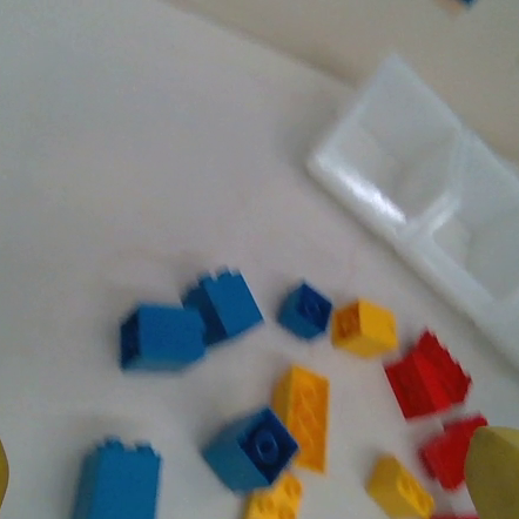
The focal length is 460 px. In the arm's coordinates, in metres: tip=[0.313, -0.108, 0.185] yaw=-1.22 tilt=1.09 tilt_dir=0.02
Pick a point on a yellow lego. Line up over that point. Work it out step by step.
Yellow lego: at (301, 392)
Going straight down, the gripper lands at: (47, 515)
Offset right in the image ≈ 0.140 m
Offset up in the image ≈ 0.075 m
Image right, in the arm's axes = (cos(yaw), sin(yaw)) = (cos(-1.22), sin(-1.22)) = (0.344, -0.939)
Image up, in the arm's axes = (-sin(yaw), cos(yaw)) = (0.939, 0.344)
Move = offset right * image right + offset up * image up = 0.140 * (0.344, -0.939) + 0.075 * (0.939, 0.344) = (0.119, -0.106) m
Goal = tip + move = (0.313, -0.108) + (0.119, -0.106) = (0.432, -0.214) m
Distance to move = sqrt(0.119^2 + (-0.106)^2) = 0.159 m
Lined up before moving (within 0.02 m)? 0.159 >= 0.02, so no
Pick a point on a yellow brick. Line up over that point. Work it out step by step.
Yellow brick: at (363, 328)
Going straight down, the gripper lands at: (47, 515)
Offset right in the image ≈ 0.195 m
Offset up in the image ≈ 0.130 m
Image right, in the arm's axes = (cos(yaw), sin(yaw)) = (cos(-1.22), sin(-1.22)) = (0.344, -0.939)
Image up, in the arm's axes = (-sin(yaw), cos(yaw)) = (0.939, 0.344)
Move = offset right * image right + offset up * image up = 0.195 * (0.344, -0.939) + 0.130 * (0.939, 0.344) = (0.189, -0.138) m
Goal = tip + move = (0.313, -0.108) + (0.189, -0.138) = (0.502, -0.246) m
Distance to move = sqrt(0.189^2 + (-0.138)^2) = 0.234 m
Lined up before moving (within 0.02 m)? 0.234 >= 0.02, so no
